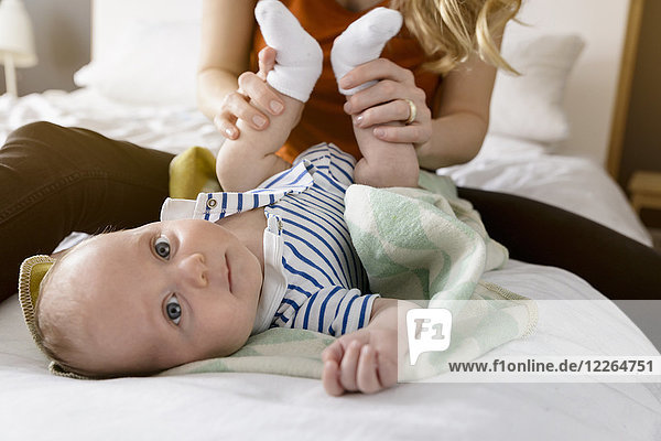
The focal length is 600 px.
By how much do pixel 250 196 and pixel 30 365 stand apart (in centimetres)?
33

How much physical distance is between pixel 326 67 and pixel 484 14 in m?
0.32

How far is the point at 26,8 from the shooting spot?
3.30 m

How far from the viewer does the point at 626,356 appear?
0.64 m

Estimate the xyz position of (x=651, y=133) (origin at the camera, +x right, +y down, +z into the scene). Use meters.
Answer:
(1.36, -0.37, 2.57)

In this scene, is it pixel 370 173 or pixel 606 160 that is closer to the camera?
pixel 370 173

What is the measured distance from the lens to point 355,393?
50 cm

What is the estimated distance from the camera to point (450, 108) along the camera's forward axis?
1.21m

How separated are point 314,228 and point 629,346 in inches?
15.3

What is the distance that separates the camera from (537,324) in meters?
0.62

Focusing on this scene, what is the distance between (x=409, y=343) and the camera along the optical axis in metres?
0.54

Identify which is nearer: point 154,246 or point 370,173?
point 154,246

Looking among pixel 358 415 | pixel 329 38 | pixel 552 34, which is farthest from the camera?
pixel 552 34

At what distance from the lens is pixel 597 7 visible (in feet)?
7.55

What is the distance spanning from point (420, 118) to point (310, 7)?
45cm

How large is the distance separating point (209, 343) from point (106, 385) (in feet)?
0.37

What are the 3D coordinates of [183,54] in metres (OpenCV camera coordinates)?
(-0.59, -0.66, 2.41)

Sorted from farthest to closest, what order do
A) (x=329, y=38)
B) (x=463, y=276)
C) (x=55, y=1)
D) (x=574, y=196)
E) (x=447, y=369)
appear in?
(x=55, y=1) > (x=574, y=196) > (x=329, y=38) > (x=463, y=276) > (x=447, y=369)

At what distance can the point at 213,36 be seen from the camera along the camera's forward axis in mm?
1240

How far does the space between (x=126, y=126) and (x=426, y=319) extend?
1359 mm

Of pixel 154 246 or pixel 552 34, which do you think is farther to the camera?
pixel 552 34

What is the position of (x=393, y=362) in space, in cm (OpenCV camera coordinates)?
(5, 12, 51)

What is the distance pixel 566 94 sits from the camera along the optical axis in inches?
93.9
